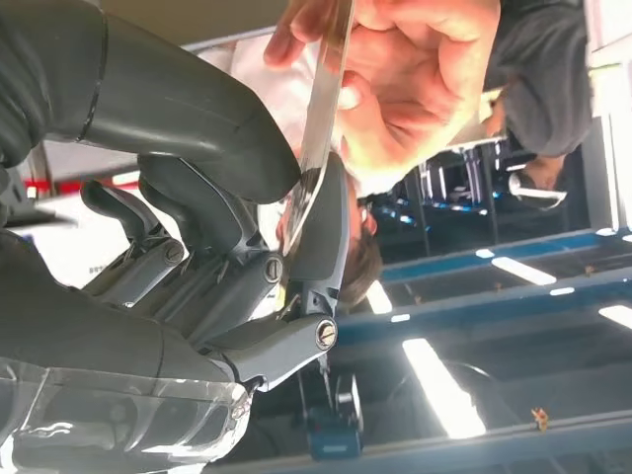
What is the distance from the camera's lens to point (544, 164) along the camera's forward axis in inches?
75.32

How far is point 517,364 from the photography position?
327.1cm

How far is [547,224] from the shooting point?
224.46 inches

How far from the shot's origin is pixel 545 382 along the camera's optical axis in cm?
301.9

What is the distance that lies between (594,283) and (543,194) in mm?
2358

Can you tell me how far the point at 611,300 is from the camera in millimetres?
3794

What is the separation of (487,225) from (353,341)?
9.255 feet

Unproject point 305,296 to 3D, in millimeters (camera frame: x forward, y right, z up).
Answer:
(131, -3, -18)

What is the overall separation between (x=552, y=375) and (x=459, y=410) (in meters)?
0.982

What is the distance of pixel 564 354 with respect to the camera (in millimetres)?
3257

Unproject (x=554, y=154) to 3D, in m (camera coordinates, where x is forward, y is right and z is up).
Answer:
(1.877, 1.029, 0.356)

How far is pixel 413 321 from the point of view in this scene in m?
3.999

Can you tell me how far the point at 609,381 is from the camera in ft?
9.412

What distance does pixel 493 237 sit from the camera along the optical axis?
579.5cm

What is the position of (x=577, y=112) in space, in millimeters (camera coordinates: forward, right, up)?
(1825, 1094, 524)
